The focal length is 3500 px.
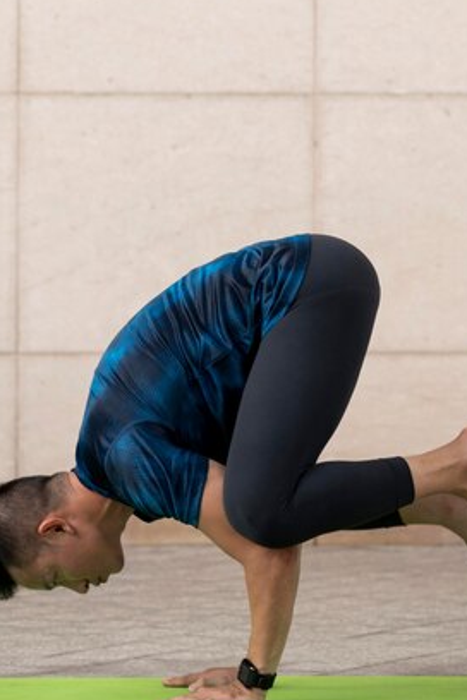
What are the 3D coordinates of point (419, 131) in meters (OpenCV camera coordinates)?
(0.87, -1.02, 16.28)

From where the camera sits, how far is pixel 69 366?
16.3 metres

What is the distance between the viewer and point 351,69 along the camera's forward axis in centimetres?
1629

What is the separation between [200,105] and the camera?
16.3 m

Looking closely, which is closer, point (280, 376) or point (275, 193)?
point (280, 376)

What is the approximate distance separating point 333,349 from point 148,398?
47 centimetres

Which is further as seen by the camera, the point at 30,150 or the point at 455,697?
the point at 30,150

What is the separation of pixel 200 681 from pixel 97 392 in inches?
31.3

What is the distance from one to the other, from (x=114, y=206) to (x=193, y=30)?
90 cm

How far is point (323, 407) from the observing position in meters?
8.54

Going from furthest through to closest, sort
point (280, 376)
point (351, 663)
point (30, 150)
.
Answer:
point (30, 150) → point (351, 663) → point (280, 376)

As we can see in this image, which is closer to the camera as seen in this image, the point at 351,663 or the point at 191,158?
the point at 351,663

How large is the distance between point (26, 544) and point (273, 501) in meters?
0.64

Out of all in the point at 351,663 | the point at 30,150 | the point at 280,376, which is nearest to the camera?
the point at 280,376

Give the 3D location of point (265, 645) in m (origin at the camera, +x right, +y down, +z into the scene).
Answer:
(0.08, 0.72, 8.58)

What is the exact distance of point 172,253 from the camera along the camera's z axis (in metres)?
16.3

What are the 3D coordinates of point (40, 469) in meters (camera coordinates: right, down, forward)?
(-0.90, 0.56, 16.30)

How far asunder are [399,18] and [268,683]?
803 centimetres

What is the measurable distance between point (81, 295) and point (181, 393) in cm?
770

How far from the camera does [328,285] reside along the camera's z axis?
8.69 meters

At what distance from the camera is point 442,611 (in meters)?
12.3

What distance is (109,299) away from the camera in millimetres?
16273

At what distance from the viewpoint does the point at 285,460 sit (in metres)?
8.40
